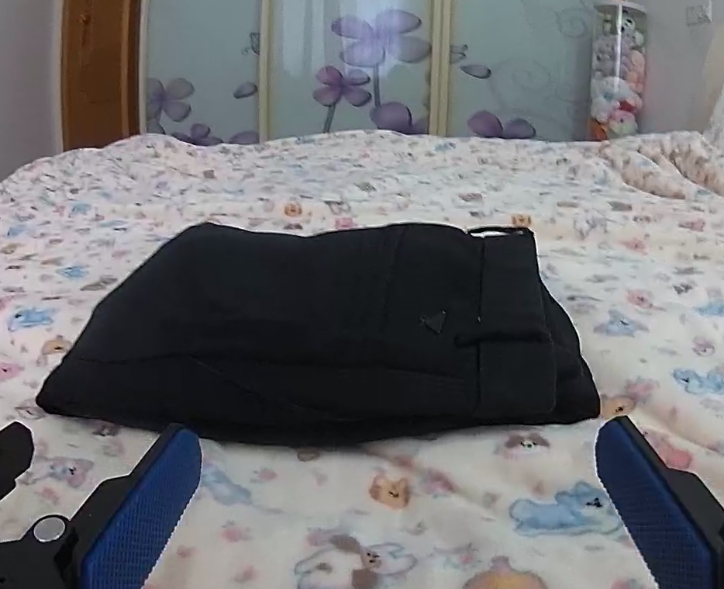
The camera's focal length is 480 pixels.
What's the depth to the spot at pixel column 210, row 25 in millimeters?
2058
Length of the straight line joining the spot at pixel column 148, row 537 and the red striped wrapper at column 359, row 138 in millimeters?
Not in view.
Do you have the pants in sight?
Yes.
